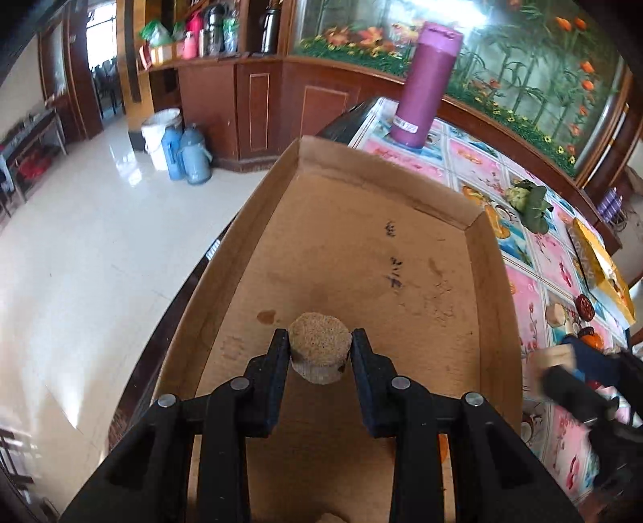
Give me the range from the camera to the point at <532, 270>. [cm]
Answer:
approx. 23.0 cm
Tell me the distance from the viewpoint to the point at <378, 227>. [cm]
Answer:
approx. 20.6 cm
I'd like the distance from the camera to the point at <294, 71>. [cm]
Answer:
approx. 94.1 cm
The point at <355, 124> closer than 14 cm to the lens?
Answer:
no
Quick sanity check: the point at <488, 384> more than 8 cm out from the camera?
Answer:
yes
